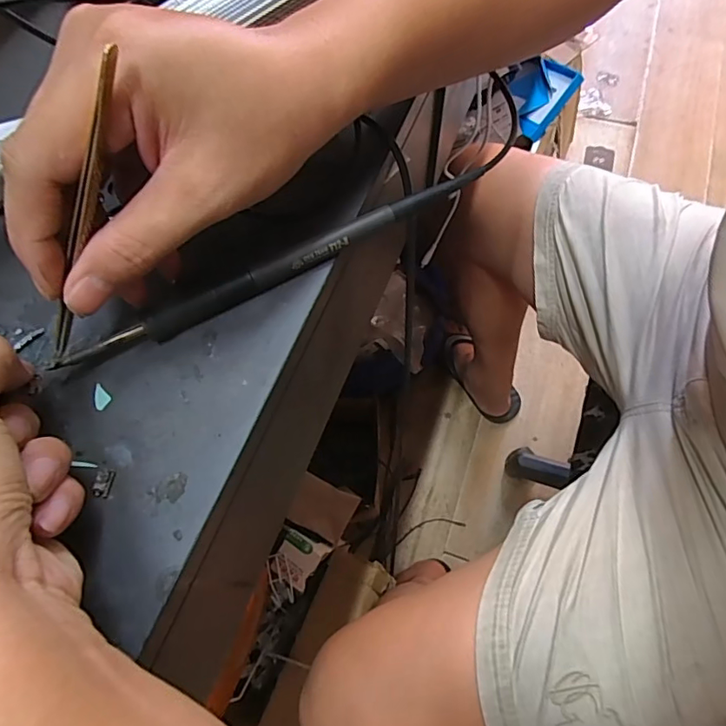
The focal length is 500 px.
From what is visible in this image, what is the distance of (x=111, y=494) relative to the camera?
21.3 centimetres

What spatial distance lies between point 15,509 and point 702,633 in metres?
0.405

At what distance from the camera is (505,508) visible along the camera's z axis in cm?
93.9

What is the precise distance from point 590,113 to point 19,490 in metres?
1.541

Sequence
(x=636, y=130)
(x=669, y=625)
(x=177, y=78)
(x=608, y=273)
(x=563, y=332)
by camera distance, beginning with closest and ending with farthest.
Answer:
1. (x=177, y=78)
2. (x=669, y=625)
3. (x=608, y=273)
4. (x=563, y=332)
5. (x=636, y=130)

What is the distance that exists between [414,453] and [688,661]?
684 millimetres

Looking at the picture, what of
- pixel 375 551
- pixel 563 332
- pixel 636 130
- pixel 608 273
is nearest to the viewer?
pixel 608 273

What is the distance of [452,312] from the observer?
105.3cm

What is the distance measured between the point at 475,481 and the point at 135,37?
926 millimetres

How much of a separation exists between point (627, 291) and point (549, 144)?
0.569 meters

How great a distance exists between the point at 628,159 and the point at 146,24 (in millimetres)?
1416

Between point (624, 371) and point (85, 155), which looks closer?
point (85, 155)

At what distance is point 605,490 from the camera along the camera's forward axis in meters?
0.415

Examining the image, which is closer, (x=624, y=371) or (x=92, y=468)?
(x=92, y=468)

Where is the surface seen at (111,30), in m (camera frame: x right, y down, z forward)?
(-0.081, -0.107, 0.161)

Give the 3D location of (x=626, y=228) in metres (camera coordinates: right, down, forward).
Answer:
(0.259, -0.132, 0.492)

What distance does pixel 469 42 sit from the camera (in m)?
0.257

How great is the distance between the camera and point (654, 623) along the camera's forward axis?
345 millimetres

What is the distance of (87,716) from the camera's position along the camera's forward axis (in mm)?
126

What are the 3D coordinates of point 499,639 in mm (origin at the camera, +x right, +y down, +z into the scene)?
(102, 206, 373)

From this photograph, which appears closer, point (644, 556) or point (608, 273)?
point (644, 556)

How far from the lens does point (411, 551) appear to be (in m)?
0.921

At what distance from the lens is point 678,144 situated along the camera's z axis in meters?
1.293
